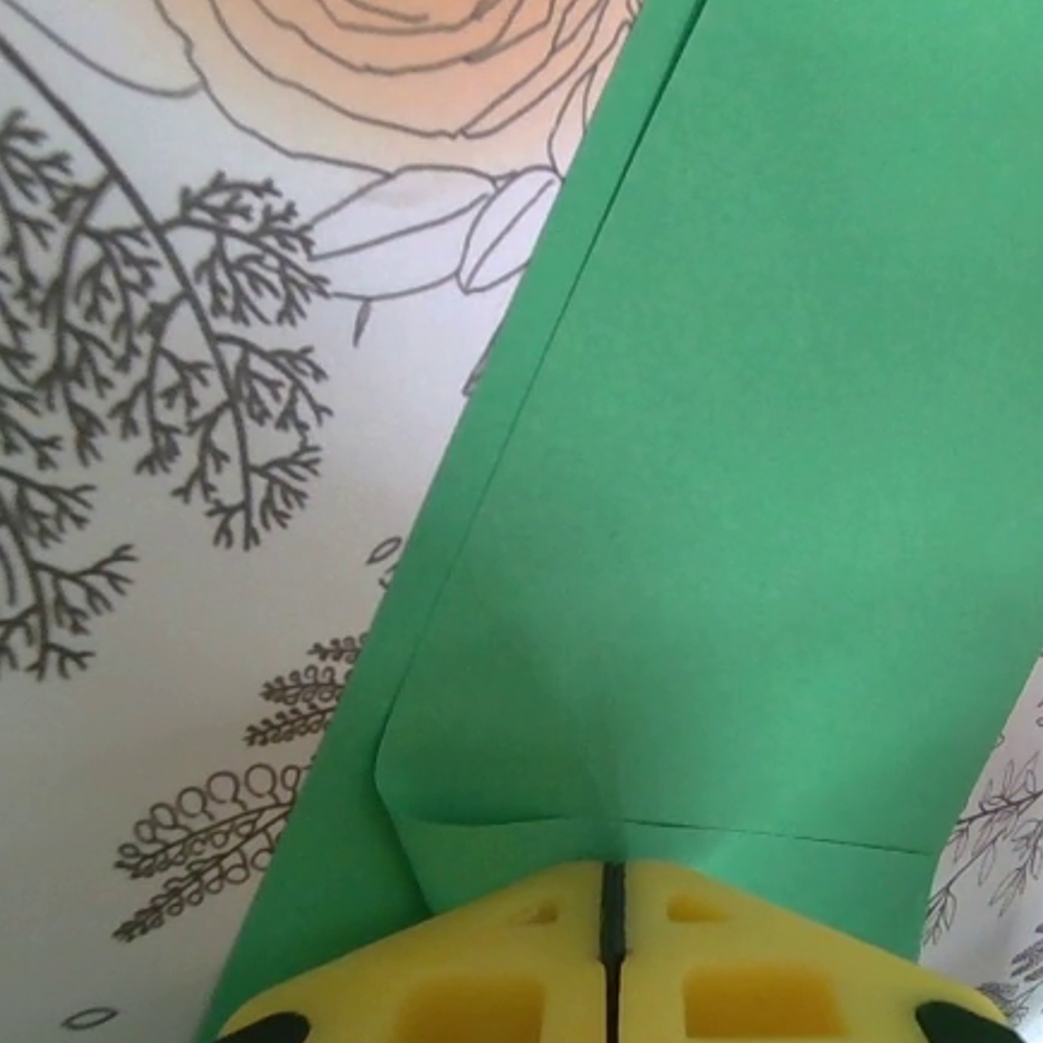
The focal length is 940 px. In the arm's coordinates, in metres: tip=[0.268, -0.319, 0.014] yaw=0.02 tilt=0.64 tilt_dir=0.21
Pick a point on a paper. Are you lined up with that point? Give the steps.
Paper: pixel (826, 466)
Spot straight below the gripper: (603, 897)
Gap right in the image ≈ 0.028 m
Gap up in the image ≈ 0.041 m
Image right, in the arm's axes = (cos(yaw), sin(yaw)) = (cos(0.02), sin(0.02)) = (1.000, 0.020)
Image up, in the arm's axes = (-sin(yaw), cos(yaw)) = (-0.020, 1.000)
Move = gap right · image right + gap up · image up = 0.028 · (1.000, 0.020) + 0.041 · (-0.020, 1.000) = (0.027, 0.042) m
New position = tip + move = (0.268, -0.319) + (0.027, 0.042) = (0.295, -0.277) m
Length of the move = √(0.027² + 0.042²) = 0.050 m
Lined up (within 0.02 m)? 0.050 ≥ 0.02, so no
